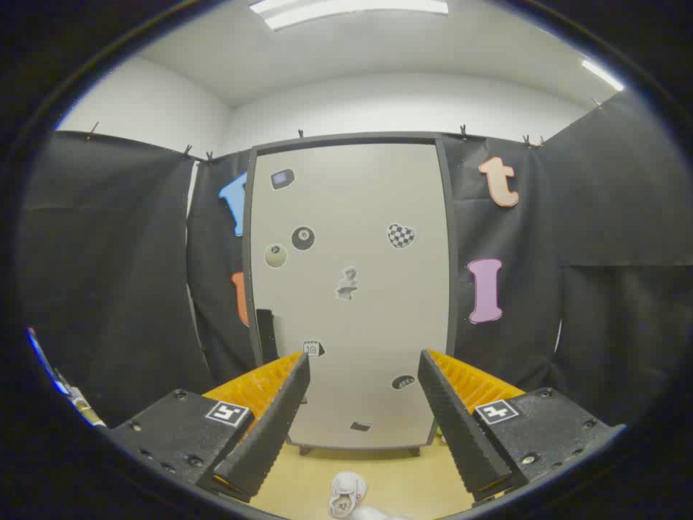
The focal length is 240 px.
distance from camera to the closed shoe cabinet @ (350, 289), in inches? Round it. 15 inches.
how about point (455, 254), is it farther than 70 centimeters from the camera No
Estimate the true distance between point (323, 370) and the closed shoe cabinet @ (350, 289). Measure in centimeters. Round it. The distance is about 19 centimeters.
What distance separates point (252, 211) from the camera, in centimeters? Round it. I'd say 42 centimeters.
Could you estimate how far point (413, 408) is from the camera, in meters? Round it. Its depth is about 0.37 meters.
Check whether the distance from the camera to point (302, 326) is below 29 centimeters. No
